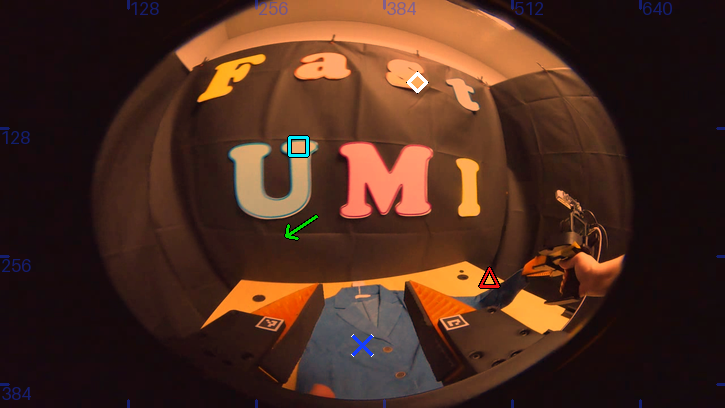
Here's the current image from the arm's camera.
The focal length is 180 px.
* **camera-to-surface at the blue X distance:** 339 mm
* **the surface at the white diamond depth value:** 677 mm
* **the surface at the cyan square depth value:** 588 mm
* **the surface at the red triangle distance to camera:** 640 mm
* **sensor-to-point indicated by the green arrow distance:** 638 mm
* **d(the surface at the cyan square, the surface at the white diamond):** 699 mm
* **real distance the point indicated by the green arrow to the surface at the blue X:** 504 mm
